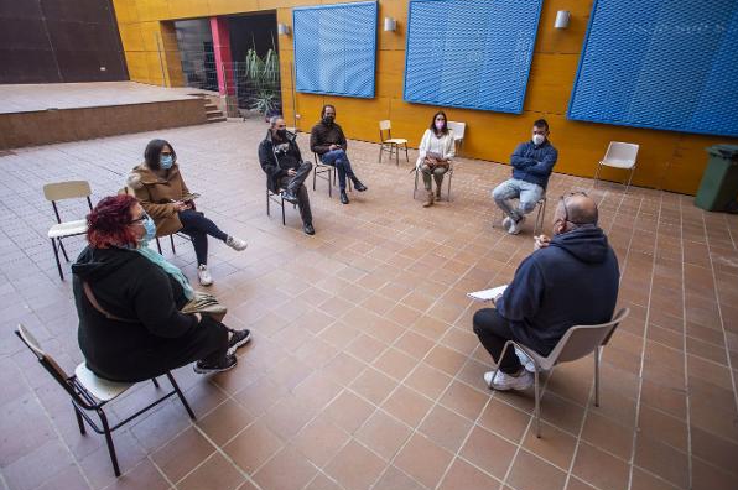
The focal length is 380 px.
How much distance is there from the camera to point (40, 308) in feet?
10.2

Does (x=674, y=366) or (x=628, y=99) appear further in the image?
(x=628, y=99)

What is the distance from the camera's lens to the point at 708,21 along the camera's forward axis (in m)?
5.33

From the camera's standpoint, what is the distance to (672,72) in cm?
571

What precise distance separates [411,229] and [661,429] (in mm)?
3068

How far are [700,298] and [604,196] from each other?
292cm

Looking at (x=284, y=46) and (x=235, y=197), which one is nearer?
(x=235, y=197)

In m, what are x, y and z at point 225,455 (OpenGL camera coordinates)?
(-0.75, -1.11, -2.01)

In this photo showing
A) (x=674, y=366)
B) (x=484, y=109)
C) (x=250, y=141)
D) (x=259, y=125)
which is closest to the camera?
(x=674, y=366)

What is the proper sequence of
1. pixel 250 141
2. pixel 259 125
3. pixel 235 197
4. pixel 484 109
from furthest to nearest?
1. pixel 259 125
2. pixel 250 141
3. pixel 484 109
4. pixel 235 197

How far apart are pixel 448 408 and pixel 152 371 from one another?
1666 millimetres

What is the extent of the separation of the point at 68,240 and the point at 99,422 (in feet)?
9.60

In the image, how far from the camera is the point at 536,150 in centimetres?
465

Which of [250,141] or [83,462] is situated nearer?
[83,462]

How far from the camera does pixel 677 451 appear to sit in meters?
2.11

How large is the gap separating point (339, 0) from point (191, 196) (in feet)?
22.9

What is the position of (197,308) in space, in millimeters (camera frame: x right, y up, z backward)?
(-1017, -379, -2268)

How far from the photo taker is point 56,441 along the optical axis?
2.06 meters

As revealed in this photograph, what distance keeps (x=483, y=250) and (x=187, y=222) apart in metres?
3.05

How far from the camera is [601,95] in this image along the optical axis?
627 centimetres

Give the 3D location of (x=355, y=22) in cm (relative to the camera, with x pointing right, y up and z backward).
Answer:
(-29, 484, -842)

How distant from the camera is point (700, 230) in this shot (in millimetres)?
5009

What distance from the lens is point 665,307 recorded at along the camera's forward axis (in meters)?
3.39
